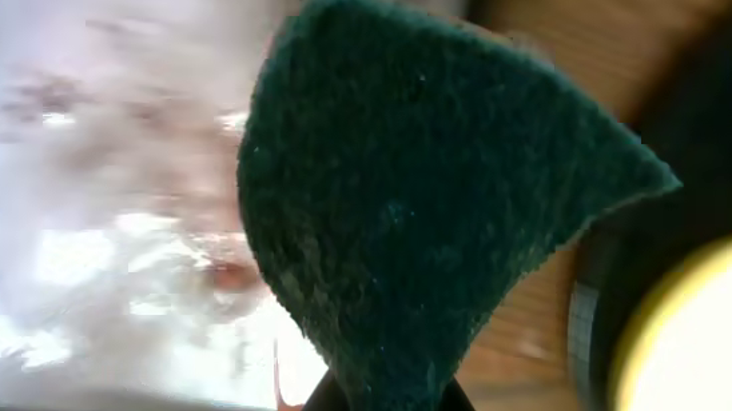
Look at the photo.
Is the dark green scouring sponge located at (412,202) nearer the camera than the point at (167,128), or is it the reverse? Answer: The dark green scouring sponge located at (412,202)
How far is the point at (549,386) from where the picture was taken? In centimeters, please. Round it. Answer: Approximately 24 cm
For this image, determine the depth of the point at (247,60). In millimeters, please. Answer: Approximately 175 mm
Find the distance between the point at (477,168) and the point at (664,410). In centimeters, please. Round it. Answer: Approximately 26 cm
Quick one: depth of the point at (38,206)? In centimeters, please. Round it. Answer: Approximately 18 cm
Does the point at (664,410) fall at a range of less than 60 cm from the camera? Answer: Yes
